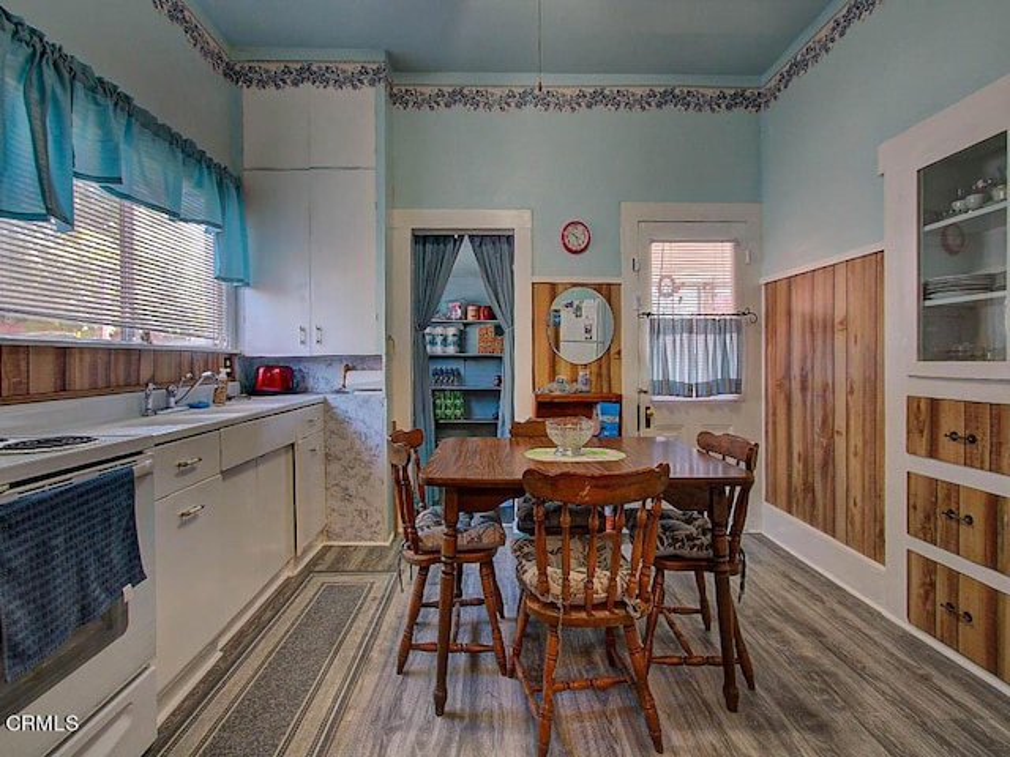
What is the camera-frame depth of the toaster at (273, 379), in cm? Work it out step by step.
Edges: (254, 379), (294, 379)
Actual size across the view: about 26.4 cm
Apparent size = 294 - 254 = 40 px
Focal length: about 540 px
Distance from the camera = focal length * actual size / apparent size = 540 * 26.4 / 40 = 356.4 cm
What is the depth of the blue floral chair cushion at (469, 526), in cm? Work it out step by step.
Edges: (415, 528), (503, 528)
Actual size across the view: about 34.0 cm
Apparent size = 503 - 415 = 88 px
Distance from the camera = focal length * actual size / apparent size = 540 * 34.0 / 88 = 208.6 cm
